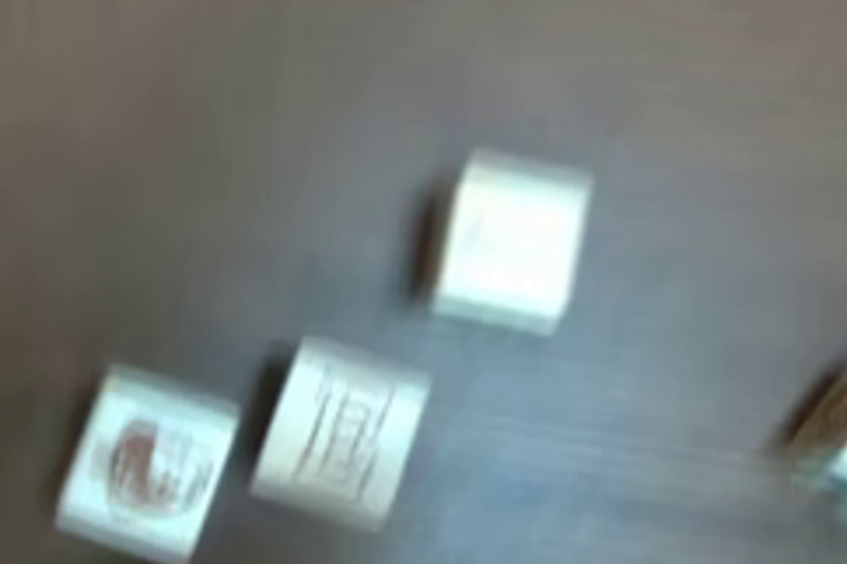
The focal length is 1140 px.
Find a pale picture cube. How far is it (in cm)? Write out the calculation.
Position in the image: (348, 411)
Edge pixels: (315, 510), (366, 357)
Span in pixels = sqrt((366 - 315)^2 + (510 - 357)^2) = 161 px
Real span ≈ 3.5 cm
Distance = focal length * real span / span in pixels = 1140 * 3.5 / 161 = 24.8 cm
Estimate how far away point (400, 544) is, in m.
0.276
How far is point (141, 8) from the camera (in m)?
0.281
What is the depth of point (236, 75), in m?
0.283
